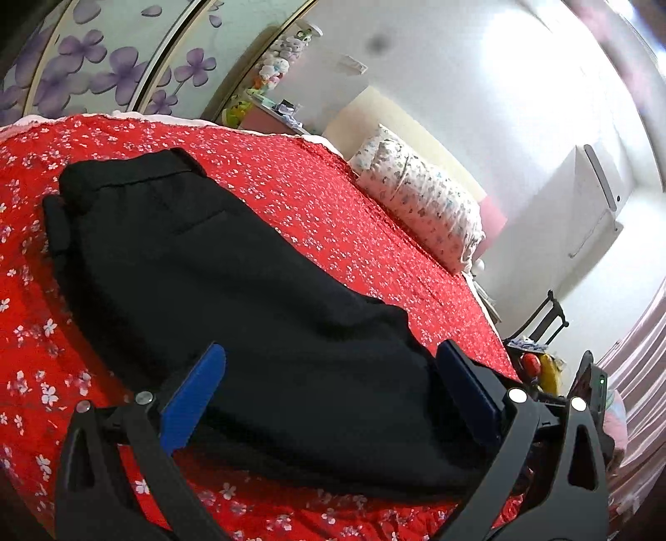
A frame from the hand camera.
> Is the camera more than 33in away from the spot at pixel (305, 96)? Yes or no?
Yes
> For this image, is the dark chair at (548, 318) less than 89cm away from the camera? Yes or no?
No
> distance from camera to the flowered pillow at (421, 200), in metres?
Roughly 1.098m
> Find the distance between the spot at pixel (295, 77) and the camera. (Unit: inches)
Roughly 60.3in
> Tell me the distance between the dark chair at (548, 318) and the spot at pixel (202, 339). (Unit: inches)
Roughly 93.9in
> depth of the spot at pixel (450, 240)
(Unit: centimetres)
Roughly 113.5cm
